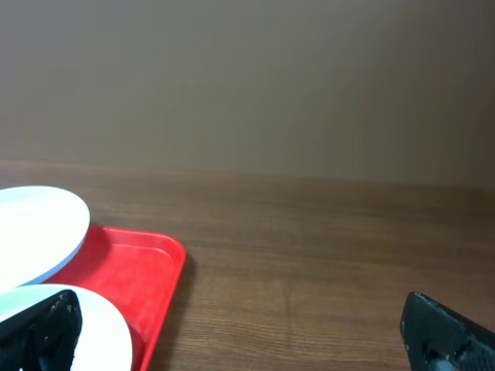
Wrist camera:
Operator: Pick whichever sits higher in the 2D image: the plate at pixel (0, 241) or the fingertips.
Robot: The plate at pixel (0, 241) is higher in the 2D image.
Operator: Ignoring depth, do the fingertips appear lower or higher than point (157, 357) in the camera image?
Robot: In the camera image, the fingertips appear higher than point (157, 357).
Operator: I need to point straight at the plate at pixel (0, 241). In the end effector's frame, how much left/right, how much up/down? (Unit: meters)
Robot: It's 0.283 m to the left and 0.150 m down.
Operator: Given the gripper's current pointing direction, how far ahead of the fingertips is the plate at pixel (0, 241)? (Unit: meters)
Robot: Approx. 0.250 m.
